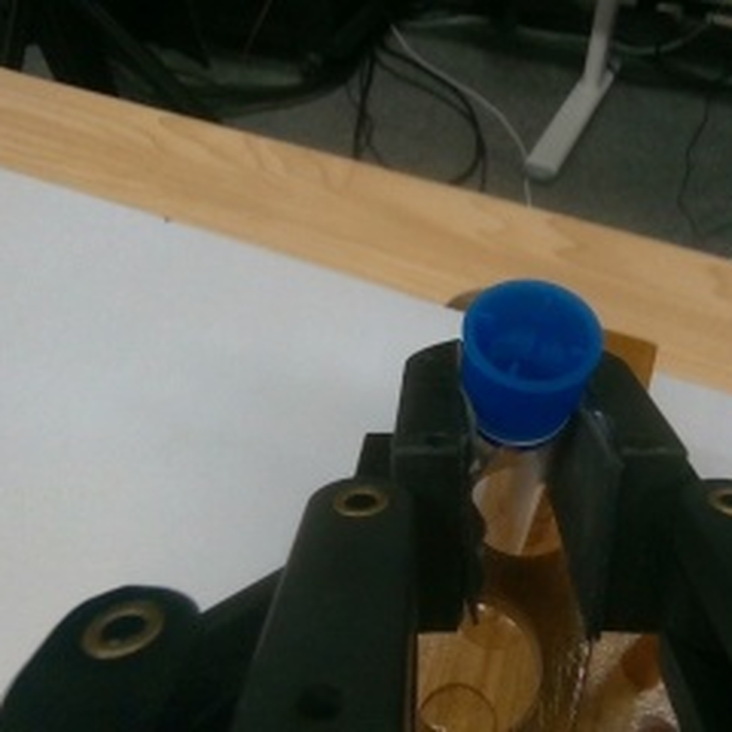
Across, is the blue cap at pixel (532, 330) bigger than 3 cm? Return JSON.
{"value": false}
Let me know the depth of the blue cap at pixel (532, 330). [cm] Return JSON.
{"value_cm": 8.7}
